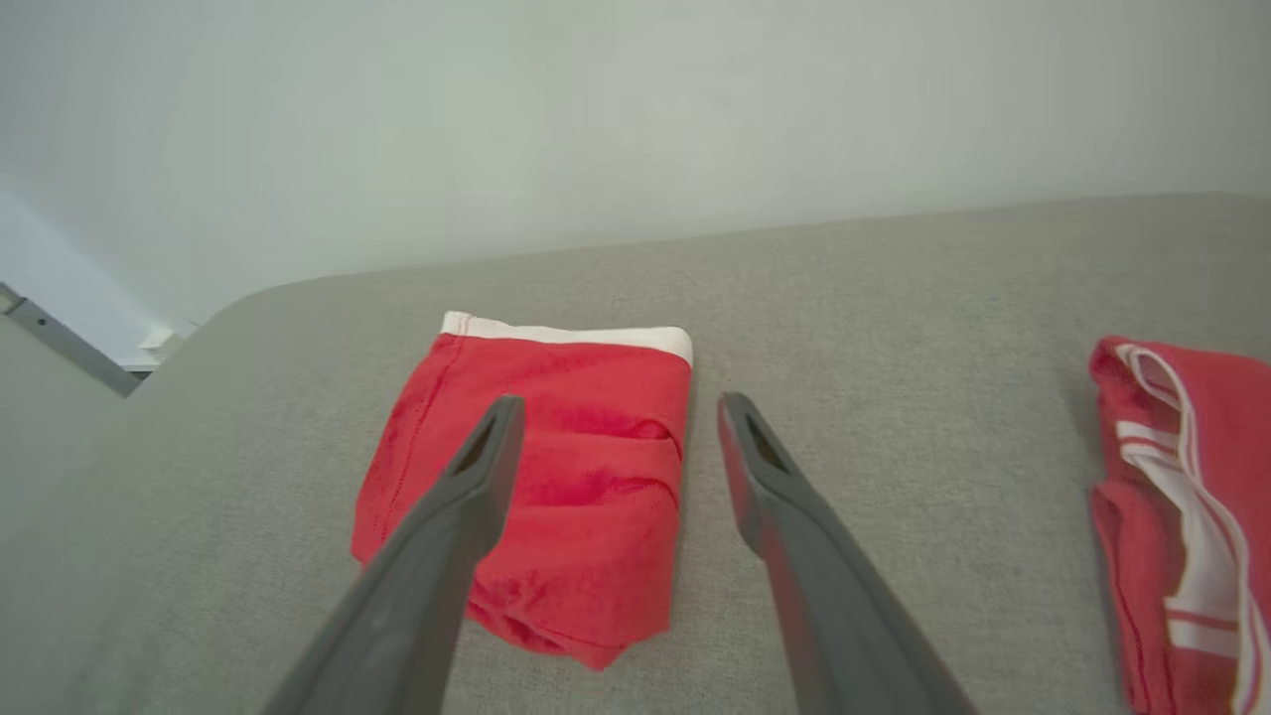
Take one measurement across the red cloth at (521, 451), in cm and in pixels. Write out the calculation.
Real span ≈ 16.6 cm
Opposite edges: (505, 640), (532, 327)
Apparent span = √((532 − 505)² + (640 − 327)²) = 314 px
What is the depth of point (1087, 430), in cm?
22.2
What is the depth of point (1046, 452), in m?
0.220
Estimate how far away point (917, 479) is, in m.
0.225
